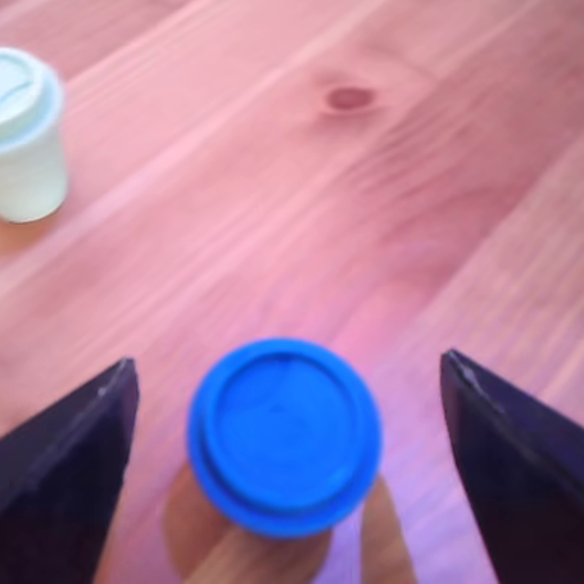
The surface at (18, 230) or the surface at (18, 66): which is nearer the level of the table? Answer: the surface at (18, 230)
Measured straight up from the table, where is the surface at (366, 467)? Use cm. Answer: around 4 centimeters
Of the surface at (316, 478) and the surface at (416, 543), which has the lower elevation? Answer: the surface at (416, 543)
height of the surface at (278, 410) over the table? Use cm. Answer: around 4 centimeters
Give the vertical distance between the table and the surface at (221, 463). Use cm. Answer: around 4 centimeters
